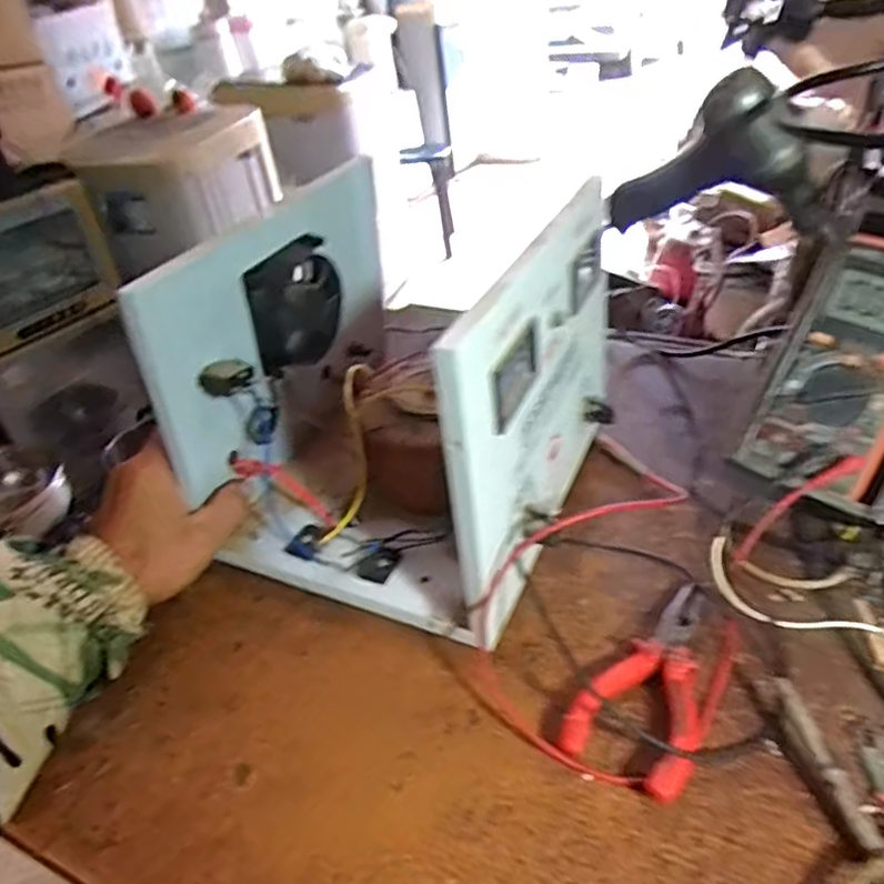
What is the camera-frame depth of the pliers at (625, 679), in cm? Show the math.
Edges: (692, 582), (660, 800)
Actual size parallel to the image plane ≈ 12.7 cm
Apparent size = sqrt((692 - 660)^2 + (800 - 582)^2) = 220 px
Focal length ≈ 690 px
Distance from the camera = focal length * actual size / apparent size = 690 * 12.7 / 220 = 39.8 cm
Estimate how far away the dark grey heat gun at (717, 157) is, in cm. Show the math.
Edges: (607, 211), (829, 211)
Actual size parallel to the image plane ≈ 17.7 cm
Apparent size = 829 - 607 = 222 px
Distance from the camera = focal length * actual size / apparent size = 690 * 17.7 / 222 = 55.0 cm
